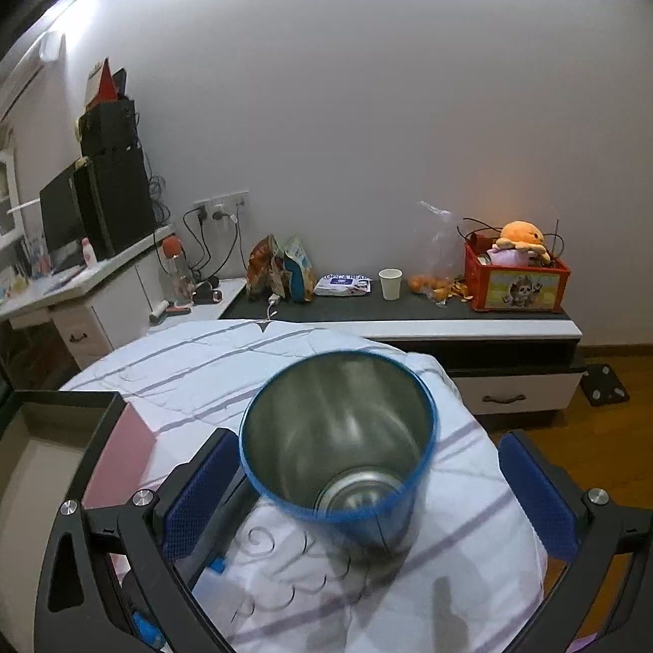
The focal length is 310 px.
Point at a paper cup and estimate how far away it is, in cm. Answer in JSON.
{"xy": [390, 284], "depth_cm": 98.4}
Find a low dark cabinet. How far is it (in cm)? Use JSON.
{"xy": [474, 322], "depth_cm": 89.0}
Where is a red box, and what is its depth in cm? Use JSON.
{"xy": [519, 287], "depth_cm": 87.3}
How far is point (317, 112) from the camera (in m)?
0.776
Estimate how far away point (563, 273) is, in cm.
83.0
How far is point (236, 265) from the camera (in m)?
1.110
